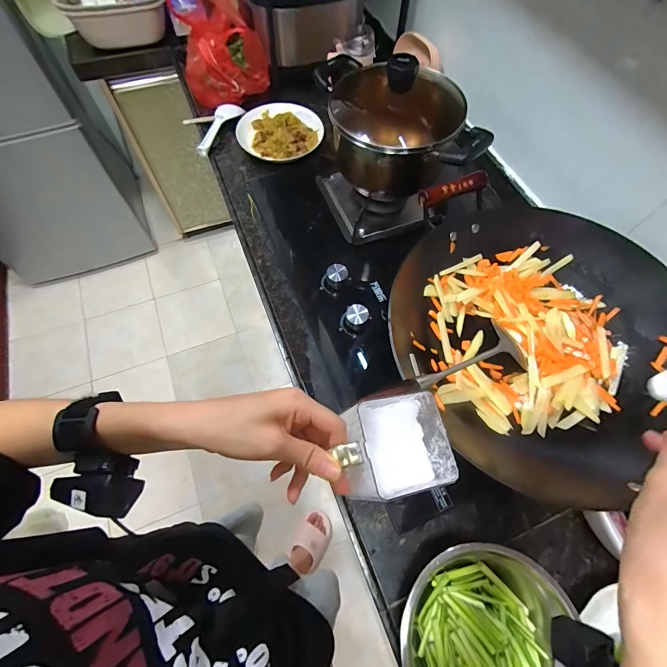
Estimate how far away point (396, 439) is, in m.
0.269
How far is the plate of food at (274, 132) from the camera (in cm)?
78.7
